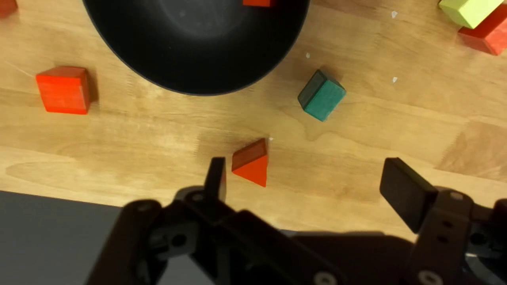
If this photo were flipped horizontally, left to right, would the teal block at (323,93) be on the left or right side of the red block at (62,81)?
a. left b. right
a
Turn the image a quarter turn anticlockwise: which of the red block at (62,81) or the small yellow block at (467,12) is then nearer the right-hand edge?
a. the red block b. the small yellow block
a
Which direction, left or right, is a sideways-moving arm going if it passes over the red block at (62,81) before the teal block at (323,93)?
a. left b. right
b
Does the small yellow block at (467,12) lie within pixel columns width / 2 to width?
a. no b. yes
b
With a dark bar growing down from the image's top, would the small yellow block at (467,12) stay uncovered longer than the red block at (62,81)?
a. yes b. no
b
